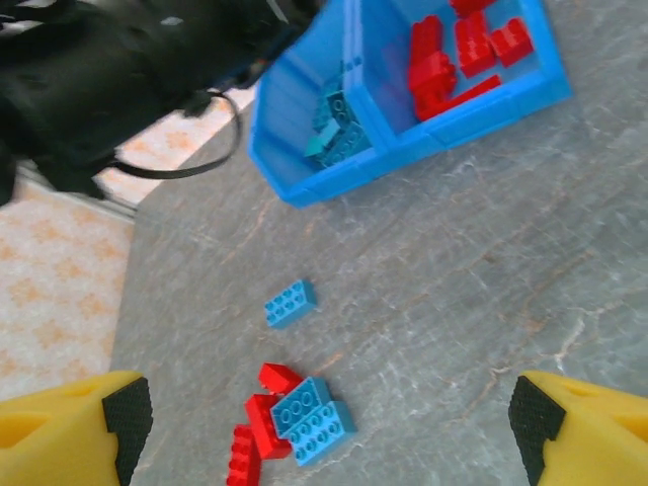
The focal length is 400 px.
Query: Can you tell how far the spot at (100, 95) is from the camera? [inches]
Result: 6.1 in
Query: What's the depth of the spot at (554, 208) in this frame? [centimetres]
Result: 31.6 cm
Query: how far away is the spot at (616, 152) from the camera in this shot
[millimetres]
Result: 299 mm
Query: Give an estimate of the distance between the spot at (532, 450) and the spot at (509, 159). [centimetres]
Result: 31.9 cm
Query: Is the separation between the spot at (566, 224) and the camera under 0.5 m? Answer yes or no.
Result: yes
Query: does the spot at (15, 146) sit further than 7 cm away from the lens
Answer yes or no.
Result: yes
